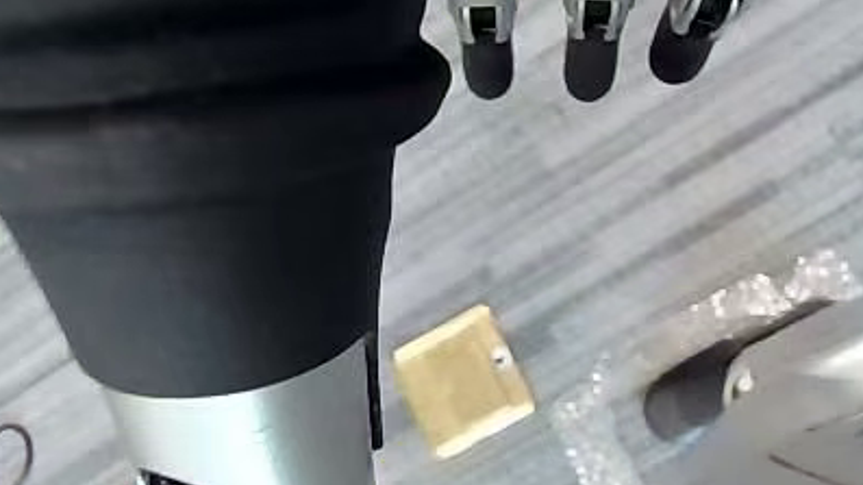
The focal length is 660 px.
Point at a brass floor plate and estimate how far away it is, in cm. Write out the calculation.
Position in the image: (459, 381)
Edge pixels: (434, 330), (490, 436)
Size in pixels = √((490 − 434)² + (436 − 330)²) = 120 px
True size ≈ 11.7 cm
Depth = focal length × true size ÷ size in pixels = 660 × 11.7 ÷ 120 = 64.3 cm
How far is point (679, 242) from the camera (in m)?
0.607
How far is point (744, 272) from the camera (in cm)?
58.5
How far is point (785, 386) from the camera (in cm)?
25.1
